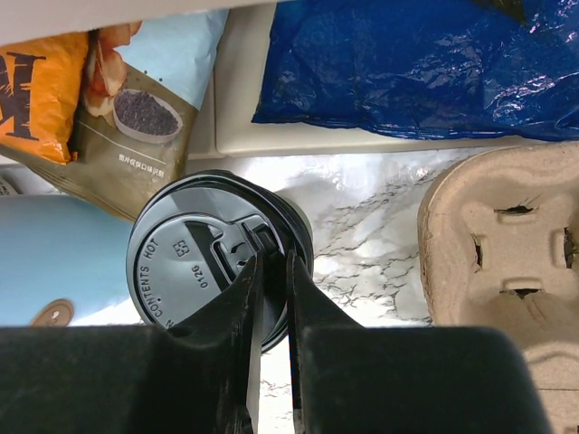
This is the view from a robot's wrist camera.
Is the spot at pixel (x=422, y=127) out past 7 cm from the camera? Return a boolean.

true

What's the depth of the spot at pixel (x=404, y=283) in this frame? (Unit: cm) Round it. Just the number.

25

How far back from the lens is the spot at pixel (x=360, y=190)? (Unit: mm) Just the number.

252

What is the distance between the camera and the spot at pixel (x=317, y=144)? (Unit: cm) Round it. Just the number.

23

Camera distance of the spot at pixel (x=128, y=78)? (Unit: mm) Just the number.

214

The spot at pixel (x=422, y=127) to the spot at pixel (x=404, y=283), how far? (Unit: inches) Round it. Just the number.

5

